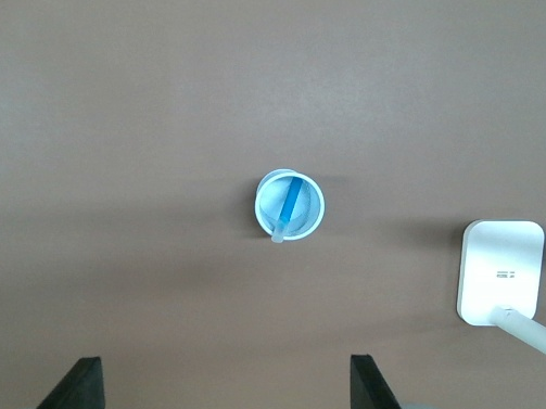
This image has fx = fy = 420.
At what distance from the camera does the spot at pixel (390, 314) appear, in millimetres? About 676 millimetres.
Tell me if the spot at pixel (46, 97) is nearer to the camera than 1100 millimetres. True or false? True.
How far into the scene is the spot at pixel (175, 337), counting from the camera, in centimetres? About 66.5 centimetres.
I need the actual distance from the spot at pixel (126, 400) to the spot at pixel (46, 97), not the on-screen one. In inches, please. About 19.6 inches.
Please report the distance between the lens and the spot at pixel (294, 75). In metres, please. About 0.618 metres.
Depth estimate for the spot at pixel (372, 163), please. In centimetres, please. About 64.1 centimetres.
